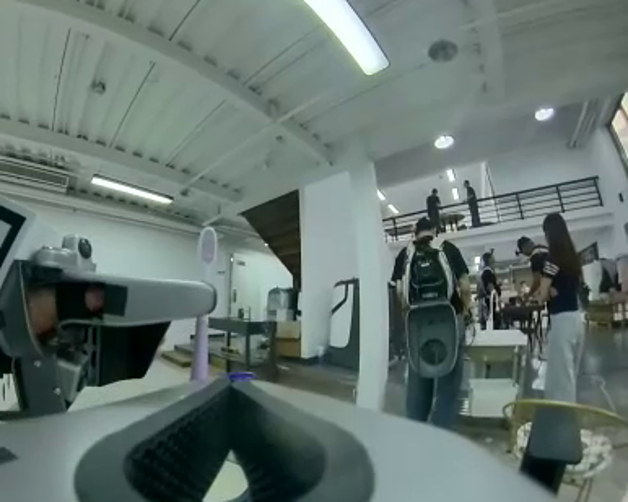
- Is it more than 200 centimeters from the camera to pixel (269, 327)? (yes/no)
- yes
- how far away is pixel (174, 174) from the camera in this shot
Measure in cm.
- roughly 282.7 centimeters
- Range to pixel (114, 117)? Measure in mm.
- roughly 1738 millimeters
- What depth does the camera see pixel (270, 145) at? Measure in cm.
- roughly 268.9 centimeters
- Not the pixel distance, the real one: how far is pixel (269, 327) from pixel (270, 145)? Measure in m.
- roughly 2.125 meters
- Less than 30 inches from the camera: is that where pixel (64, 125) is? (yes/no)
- no
